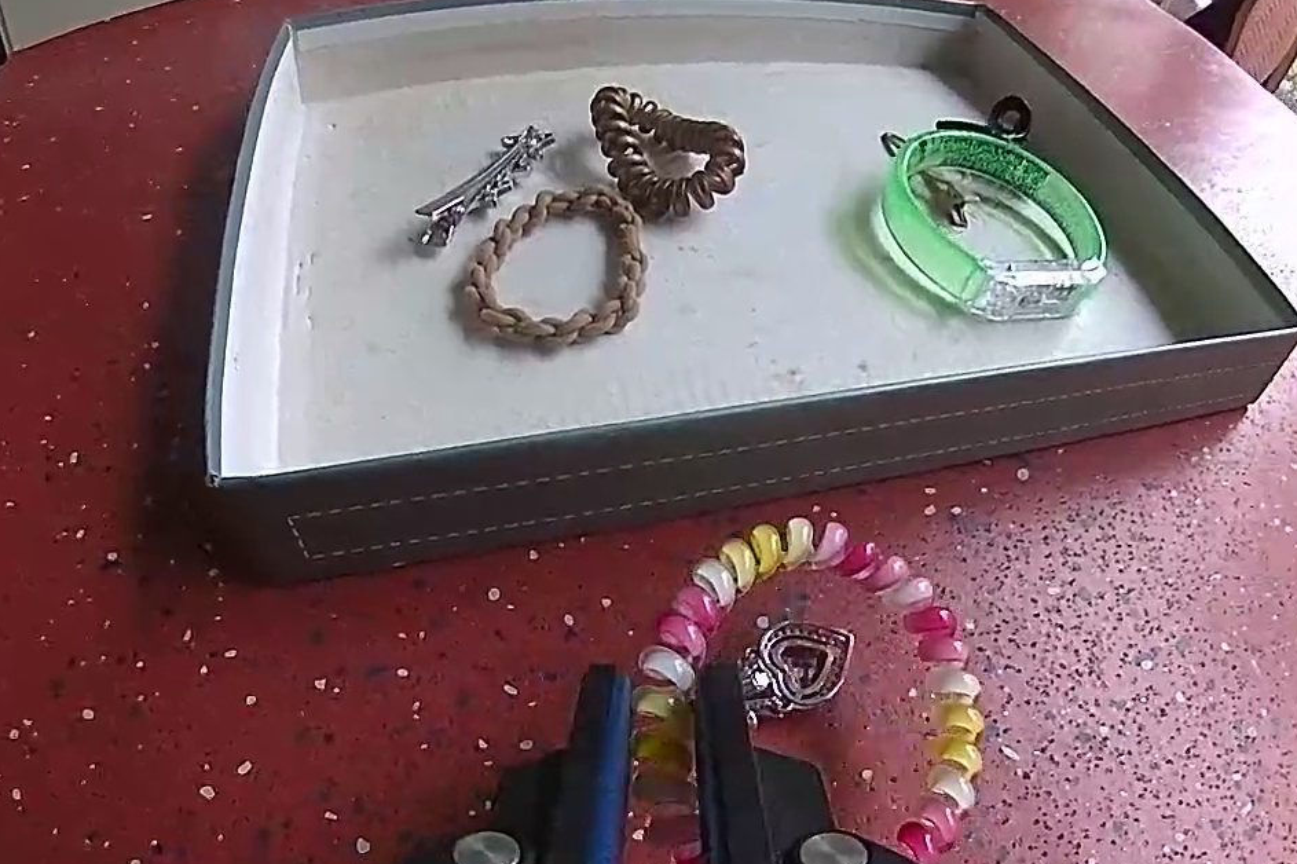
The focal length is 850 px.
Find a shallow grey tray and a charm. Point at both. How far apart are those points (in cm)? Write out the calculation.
Shallow grey tray: at (367, 432), depth: about 18.7 cm
Charm: at (795, 669), depth: about 15.8 cm
Difference across the image: about 10.4 cm
Depth difference = 18.7 - 15.8 = 2.9 cm
Total distance = sqrt(difference across the image^2 + depth difference^2) = sqrt(10.4^2 + 2.9^2) = 10.8 cm
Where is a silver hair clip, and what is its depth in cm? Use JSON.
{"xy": [528, 147], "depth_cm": 24.7}
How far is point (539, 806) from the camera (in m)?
0.090
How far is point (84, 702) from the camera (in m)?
0.143
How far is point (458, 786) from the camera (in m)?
0.144
